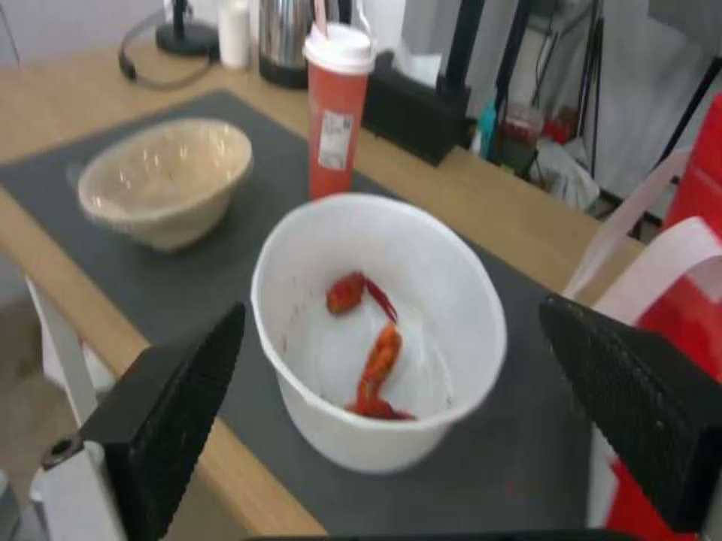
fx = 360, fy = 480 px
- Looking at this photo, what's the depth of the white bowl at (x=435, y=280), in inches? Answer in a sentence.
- The depth of the white bowl at (x=435, y=280) is 17.1 inches.
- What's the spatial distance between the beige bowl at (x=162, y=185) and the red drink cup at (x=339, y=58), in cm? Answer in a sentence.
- The Euclidean distance from the beige bowl at (x=162, y=185) to the red drink cup at (x=339, y=58) measures 27.7 centimetres.
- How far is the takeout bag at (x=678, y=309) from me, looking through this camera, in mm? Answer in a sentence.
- Relative to the camera, the takeout bag at (x=678, y=309) sits at a depth of 203 millimetres.
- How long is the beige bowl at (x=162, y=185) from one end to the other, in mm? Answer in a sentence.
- A ruler laid along the beige bowl at (x=162, y=185) would read about 207 millimetres.
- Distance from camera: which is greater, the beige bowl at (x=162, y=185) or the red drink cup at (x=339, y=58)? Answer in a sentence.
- Between the beige bowl at (x=162, y=185) and the red drink cup at (x=339, y=58), the more distant from the lens is the beige bowl.
